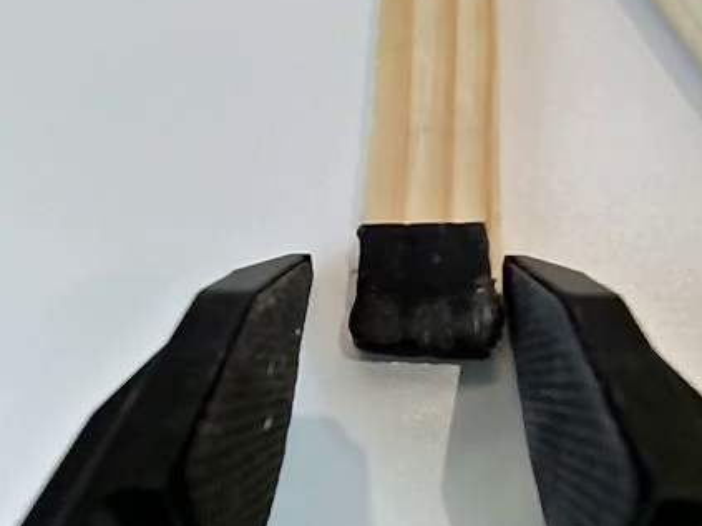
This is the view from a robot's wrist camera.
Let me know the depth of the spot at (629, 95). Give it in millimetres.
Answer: Approximately 115 mm.
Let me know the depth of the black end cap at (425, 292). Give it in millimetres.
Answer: Approximately 92 mm.
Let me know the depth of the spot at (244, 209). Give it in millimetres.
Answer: Approximately 121 mm.
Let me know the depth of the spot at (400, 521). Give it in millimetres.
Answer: Approximately 92 mm.
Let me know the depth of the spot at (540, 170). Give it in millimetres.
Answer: Approximately 112 mm.
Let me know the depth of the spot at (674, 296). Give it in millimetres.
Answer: Approximately 98 mm.
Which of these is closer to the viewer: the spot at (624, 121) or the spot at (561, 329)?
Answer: Going with the spot at (561, 329).
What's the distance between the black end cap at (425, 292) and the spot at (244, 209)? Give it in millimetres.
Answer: About 51 mm, straight-line.
